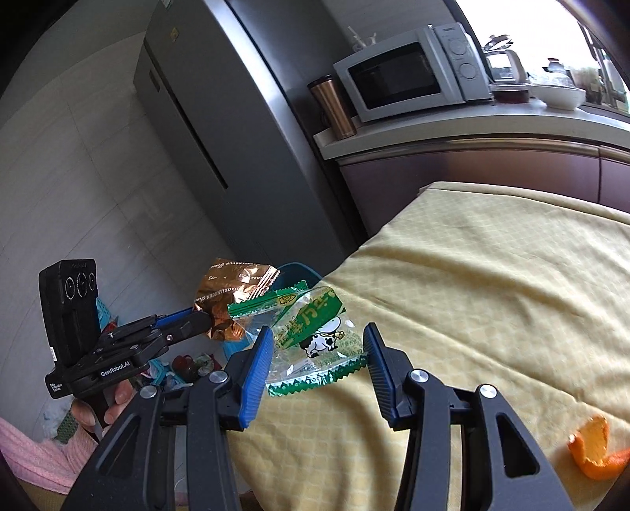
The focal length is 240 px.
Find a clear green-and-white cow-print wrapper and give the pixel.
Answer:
(311, 334)

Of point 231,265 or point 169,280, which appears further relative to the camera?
point 169,280

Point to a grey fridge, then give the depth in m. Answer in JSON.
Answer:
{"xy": [221, 130], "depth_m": 0.719}

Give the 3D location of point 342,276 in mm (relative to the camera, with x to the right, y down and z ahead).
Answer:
(30, 5, 283)

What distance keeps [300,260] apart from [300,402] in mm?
871

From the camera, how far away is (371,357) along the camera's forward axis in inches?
4.08

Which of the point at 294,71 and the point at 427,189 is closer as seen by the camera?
the point at 427,189

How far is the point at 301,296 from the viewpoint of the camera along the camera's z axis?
140 mm

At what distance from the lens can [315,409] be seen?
17.1cm

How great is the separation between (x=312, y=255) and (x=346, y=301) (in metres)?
0.704

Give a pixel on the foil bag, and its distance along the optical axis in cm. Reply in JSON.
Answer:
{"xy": [232, 293], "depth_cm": 18.9}

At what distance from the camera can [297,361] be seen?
120mm

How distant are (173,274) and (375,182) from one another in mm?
1243

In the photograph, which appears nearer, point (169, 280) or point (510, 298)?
point (510, 298)

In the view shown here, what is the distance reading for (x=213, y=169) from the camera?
0.948 meters

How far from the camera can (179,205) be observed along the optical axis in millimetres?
1245

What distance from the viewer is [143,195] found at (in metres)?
1.079

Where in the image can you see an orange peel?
(595, 452)

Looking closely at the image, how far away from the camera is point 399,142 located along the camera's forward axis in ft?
1.649

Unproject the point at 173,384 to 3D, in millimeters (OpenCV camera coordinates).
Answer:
(-841, 657, 1125)

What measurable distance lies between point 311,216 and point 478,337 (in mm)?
685
